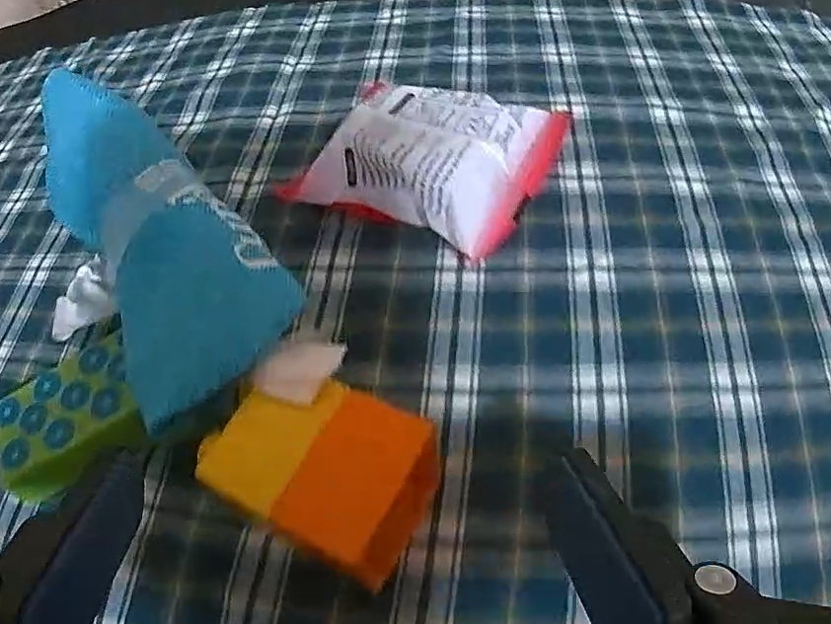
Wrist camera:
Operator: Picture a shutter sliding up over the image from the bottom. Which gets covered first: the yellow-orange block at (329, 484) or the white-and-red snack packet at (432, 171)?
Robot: the yellow-orange block
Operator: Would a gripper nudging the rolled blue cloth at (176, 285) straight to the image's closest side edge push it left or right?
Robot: left
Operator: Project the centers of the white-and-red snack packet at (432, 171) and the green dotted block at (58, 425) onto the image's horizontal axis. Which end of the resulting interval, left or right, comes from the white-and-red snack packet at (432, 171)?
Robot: right
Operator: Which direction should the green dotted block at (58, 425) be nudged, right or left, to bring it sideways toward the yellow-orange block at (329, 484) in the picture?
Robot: right
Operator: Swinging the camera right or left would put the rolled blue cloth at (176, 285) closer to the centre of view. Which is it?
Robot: left
